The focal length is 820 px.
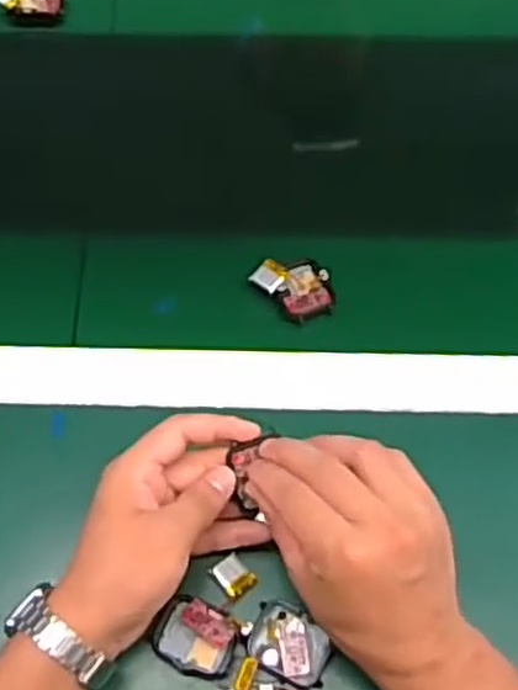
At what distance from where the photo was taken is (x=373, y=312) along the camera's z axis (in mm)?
558

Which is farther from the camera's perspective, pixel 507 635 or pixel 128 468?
pixel 507 635

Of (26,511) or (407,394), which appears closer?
(26,511)

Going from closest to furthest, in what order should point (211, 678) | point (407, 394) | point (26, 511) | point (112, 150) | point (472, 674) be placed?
1. point (472, 674)
2. point (211, 678)
3. point (26, 511)
4. point (407, 394)
5. point (112, 150)

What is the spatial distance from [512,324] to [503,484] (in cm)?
12.2

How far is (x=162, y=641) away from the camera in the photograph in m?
0.436

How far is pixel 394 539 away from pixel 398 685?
82 millimetres

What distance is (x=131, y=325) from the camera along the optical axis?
548 mm

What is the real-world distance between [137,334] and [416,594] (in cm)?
25.9

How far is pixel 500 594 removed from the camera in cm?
47.2

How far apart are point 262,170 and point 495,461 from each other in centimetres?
61.4

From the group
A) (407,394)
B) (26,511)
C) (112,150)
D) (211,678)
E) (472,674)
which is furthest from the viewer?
(112,150)

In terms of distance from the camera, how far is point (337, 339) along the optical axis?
0.547m

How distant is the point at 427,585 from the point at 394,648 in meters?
0.035

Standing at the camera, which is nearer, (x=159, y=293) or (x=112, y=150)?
(x=159, y=293)

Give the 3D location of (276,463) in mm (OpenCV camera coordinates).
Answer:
(9, 61, 420)

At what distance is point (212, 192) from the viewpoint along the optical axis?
0.967m

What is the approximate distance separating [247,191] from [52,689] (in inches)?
28.84

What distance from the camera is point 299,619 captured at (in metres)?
0.439

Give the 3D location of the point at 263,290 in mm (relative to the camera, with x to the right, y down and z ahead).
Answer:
(3, -36, 548)

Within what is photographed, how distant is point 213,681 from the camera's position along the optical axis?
428 mm

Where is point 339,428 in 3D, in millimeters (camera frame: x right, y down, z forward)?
(50, 52, 508)

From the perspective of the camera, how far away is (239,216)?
1017mm
